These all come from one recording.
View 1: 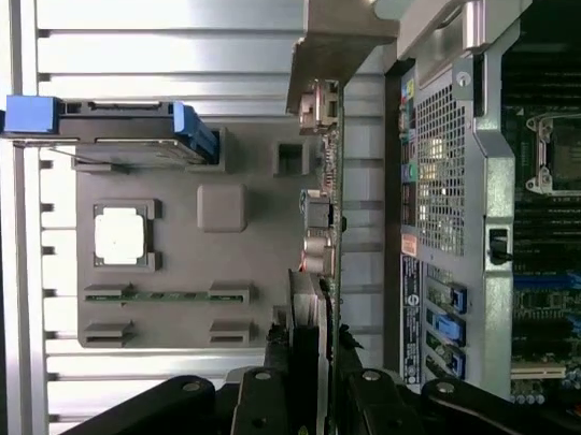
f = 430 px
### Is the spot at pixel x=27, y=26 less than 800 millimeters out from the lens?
Yes

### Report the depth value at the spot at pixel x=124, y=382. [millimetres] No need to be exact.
398 millimeters

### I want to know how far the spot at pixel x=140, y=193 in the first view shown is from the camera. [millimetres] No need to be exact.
385 millimeters

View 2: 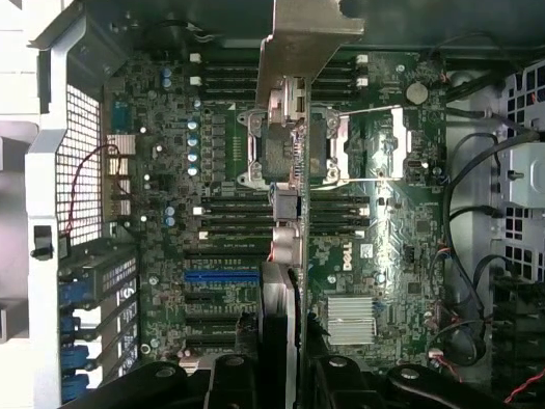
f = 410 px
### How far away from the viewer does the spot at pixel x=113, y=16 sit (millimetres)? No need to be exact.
276 millimeters

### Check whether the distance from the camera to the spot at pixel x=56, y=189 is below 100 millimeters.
No

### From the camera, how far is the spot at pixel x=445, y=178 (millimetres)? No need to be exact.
376 millimeters

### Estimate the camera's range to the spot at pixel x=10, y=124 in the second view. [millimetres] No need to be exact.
378 millimeters

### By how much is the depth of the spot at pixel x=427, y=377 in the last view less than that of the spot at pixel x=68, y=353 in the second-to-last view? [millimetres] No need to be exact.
298 millimeters

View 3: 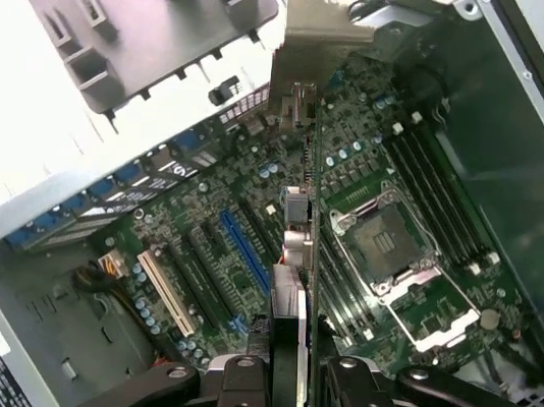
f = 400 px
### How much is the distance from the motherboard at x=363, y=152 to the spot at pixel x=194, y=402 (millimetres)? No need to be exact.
314 millimeters

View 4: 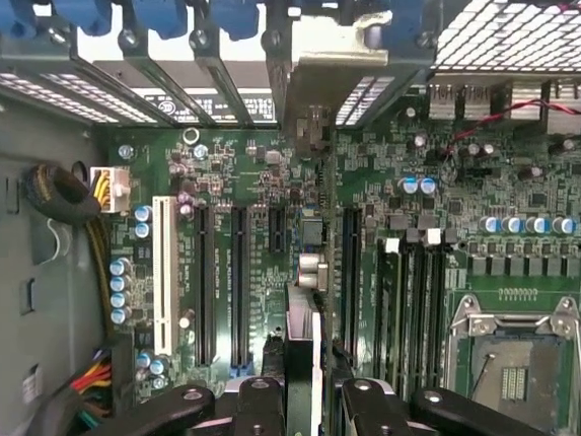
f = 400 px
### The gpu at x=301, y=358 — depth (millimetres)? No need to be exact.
126 millimeters

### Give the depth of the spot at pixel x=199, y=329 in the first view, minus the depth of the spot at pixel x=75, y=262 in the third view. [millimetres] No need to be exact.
59 millimeters

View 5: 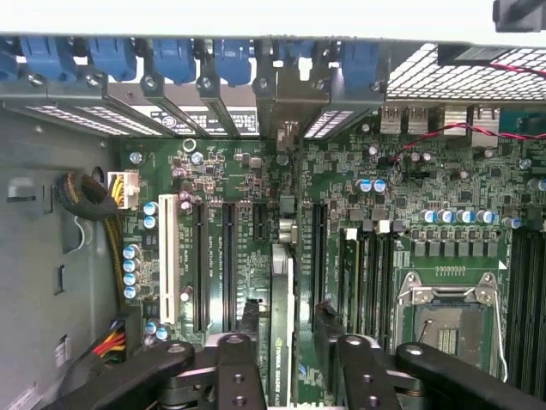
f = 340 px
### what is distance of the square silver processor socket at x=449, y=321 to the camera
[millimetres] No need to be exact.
239 millimeters

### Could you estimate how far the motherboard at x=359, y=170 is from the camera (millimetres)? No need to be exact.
234 millimeters

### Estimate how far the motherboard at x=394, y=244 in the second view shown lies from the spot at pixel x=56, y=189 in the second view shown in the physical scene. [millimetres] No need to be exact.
288 millimeters

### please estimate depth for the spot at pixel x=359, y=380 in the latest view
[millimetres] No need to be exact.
82 millimeters

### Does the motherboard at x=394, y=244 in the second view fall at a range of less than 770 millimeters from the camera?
Yes

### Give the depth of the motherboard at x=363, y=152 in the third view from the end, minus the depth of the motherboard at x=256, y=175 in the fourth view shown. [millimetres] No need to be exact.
153 millimeters

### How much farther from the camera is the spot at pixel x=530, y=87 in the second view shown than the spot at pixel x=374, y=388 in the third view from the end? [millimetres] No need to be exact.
271 millimeters

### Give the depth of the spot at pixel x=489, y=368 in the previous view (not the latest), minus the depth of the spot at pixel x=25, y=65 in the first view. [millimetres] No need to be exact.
-161 millimeters

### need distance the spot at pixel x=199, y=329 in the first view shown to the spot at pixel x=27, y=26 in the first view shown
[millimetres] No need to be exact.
323 millimeters

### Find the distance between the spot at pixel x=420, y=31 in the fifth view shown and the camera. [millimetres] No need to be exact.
82 millimeters

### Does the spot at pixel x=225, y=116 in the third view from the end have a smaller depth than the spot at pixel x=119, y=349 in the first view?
Yes

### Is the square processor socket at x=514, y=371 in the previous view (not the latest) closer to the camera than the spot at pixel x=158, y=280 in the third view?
Yes

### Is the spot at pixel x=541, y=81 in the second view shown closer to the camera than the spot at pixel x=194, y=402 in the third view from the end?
No

